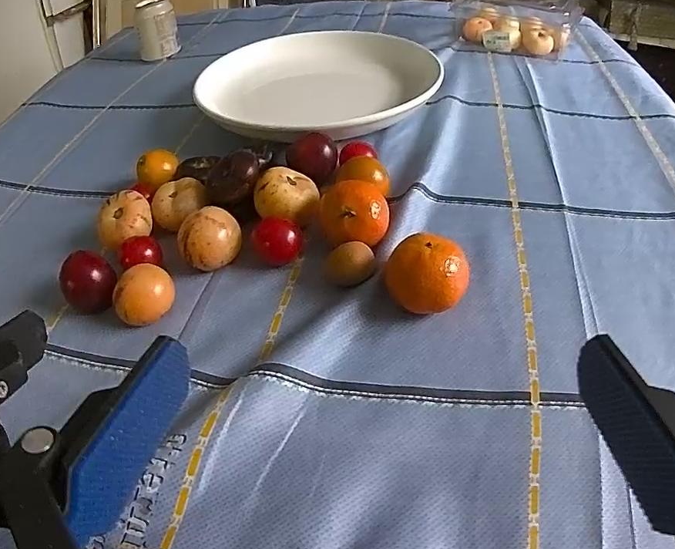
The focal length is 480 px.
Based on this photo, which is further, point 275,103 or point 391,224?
point 275,103

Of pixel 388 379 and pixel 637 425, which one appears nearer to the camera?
pixel 637 425

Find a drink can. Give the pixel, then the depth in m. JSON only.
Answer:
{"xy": [156, 29], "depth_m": 0.598}

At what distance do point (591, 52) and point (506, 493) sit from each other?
0.623 m

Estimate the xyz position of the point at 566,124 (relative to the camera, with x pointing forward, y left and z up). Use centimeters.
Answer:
(42.2, -23.1, 14.8)

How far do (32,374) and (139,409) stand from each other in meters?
0.237

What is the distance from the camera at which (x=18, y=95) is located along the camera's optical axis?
4.300 ft

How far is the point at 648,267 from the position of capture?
0.282m

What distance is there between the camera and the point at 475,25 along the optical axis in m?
0.580

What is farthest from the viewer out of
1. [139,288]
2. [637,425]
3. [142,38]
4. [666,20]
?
[666,20]

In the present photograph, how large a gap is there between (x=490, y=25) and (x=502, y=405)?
56.2 cm

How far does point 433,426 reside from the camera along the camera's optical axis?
22.9 cm

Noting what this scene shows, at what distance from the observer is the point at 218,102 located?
462mm

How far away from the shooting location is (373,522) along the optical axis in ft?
0.635

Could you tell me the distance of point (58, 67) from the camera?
1454 mm

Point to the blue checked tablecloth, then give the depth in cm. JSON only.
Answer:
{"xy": [621, 241], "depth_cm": 30.2}

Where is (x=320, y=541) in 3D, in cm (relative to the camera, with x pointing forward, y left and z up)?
(18.8, 1.0, -12.0)

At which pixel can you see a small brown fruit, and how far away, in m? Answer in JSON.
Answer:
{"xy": [349, 262], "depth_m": 0.287}

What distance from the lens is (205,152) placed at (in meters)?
0.430

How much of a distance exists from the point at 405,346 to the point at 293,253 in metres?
0.096

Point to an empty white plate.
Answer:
[236, 102]
